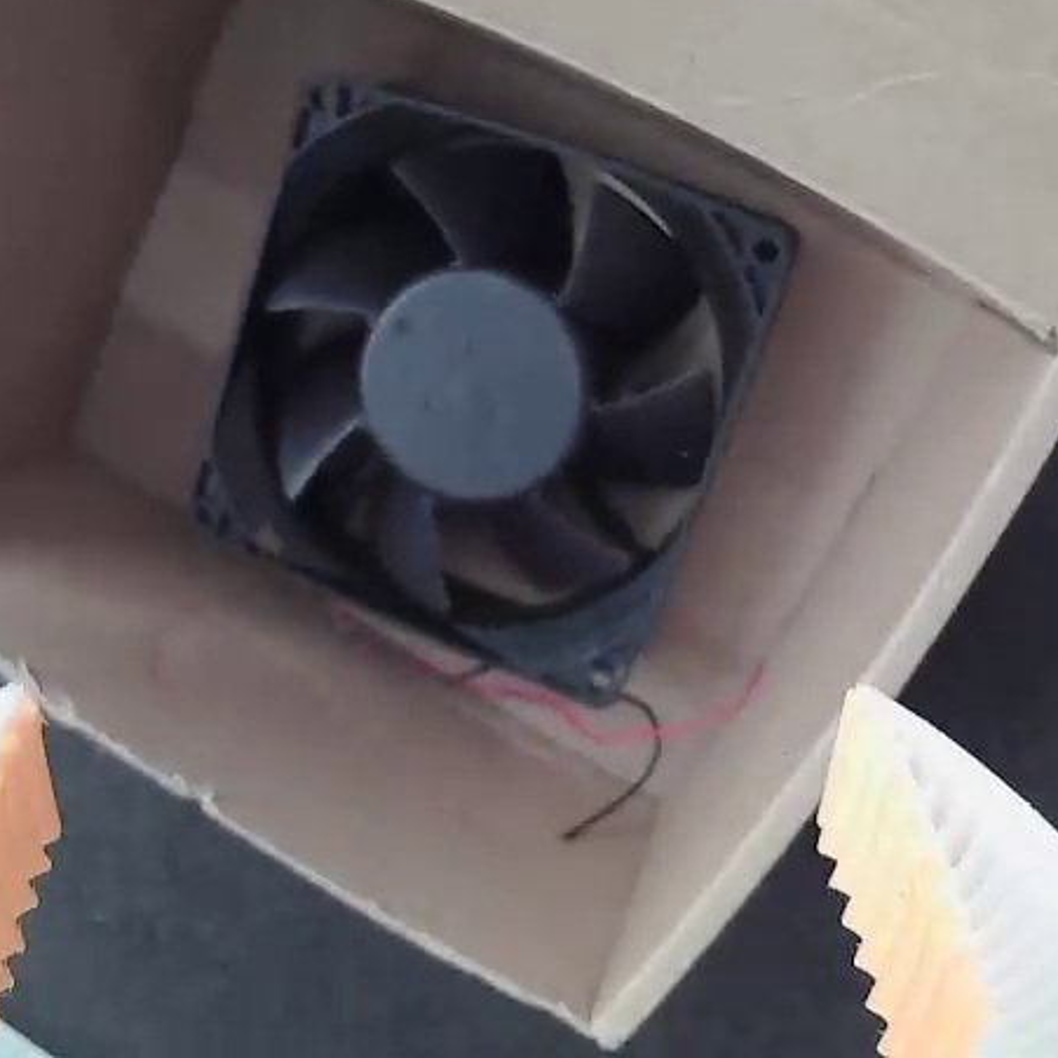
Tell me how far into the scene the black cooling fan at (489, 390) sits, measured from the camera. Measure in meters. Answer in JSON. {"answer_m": 0.23}
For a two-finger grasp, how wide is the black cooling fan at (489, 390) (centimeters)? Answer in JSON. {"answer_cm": 9}
